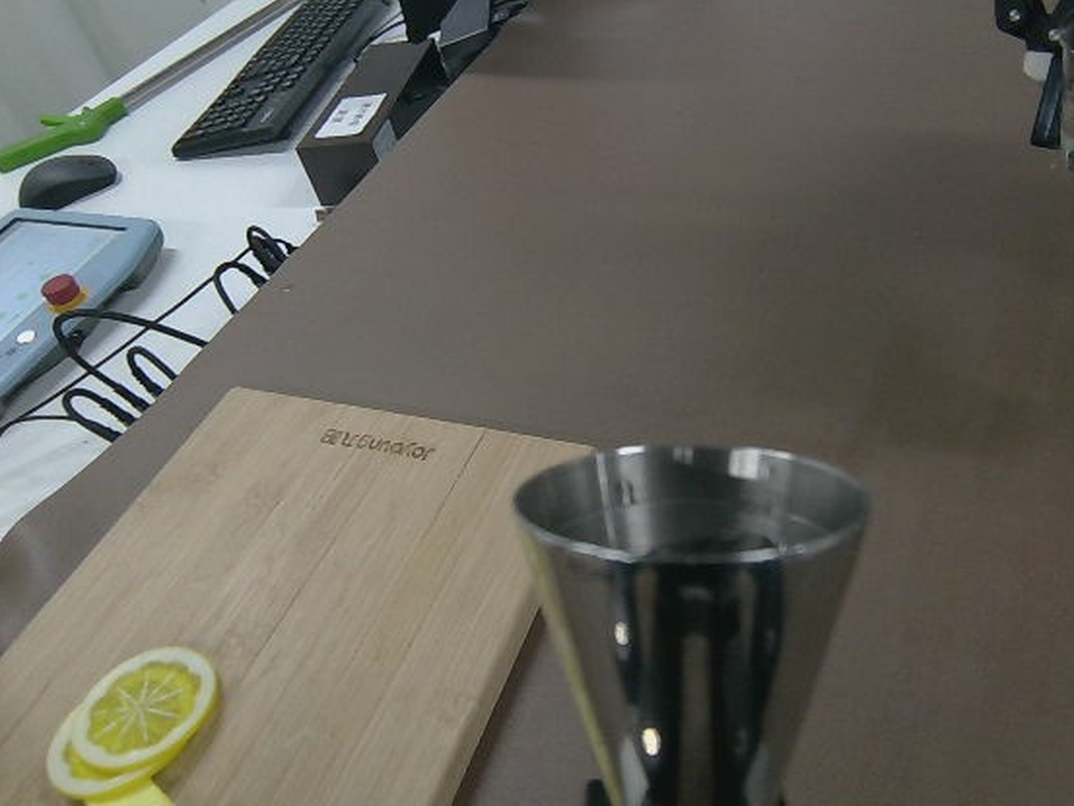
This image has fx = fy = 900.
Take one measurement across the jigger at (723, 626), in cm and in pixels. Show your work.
Physical size ~ 3.4 cm
Endpoints: (548, 626), (830, 626)
Size in the image = 830 - 548 = 282 px
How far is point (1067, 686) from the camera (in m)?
0.346
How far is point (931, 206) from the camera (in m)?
0.580
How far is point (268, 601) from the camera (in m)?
0.418
